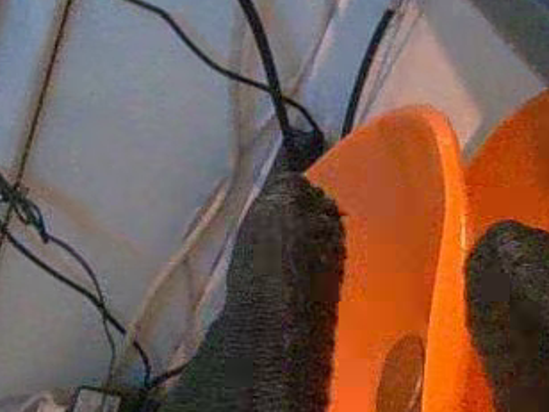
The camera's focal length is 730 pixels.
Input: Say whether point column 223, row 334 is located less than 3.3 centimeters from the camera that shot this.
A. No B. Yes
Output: A.
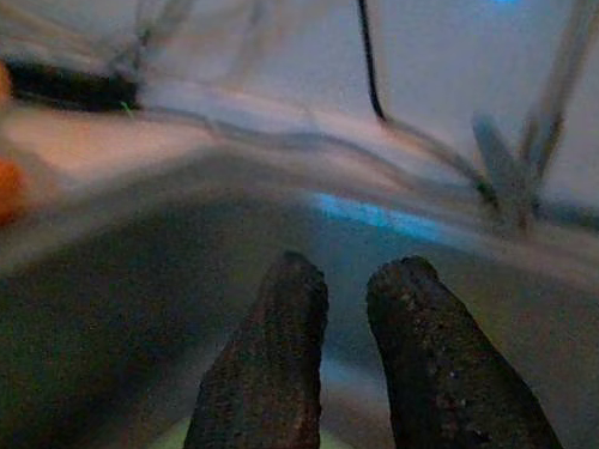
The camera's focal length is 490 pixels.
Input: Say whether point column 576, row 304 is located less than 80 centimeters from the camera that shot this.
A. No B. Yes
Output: B.
